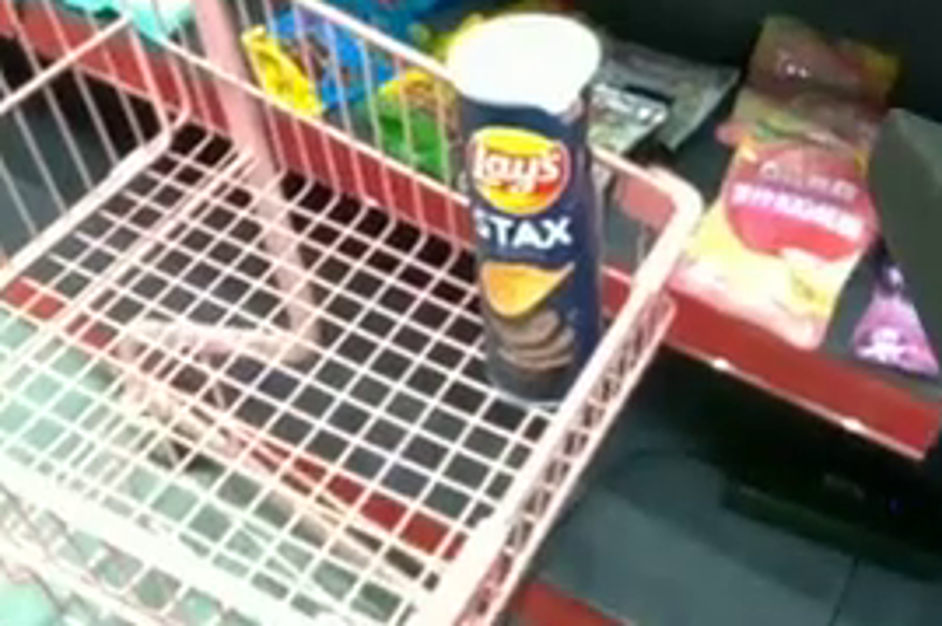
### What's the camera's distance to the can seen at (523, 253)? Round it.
Estimated at 55 centimeters.

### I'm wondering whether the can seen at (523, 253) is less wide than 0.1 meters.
yes

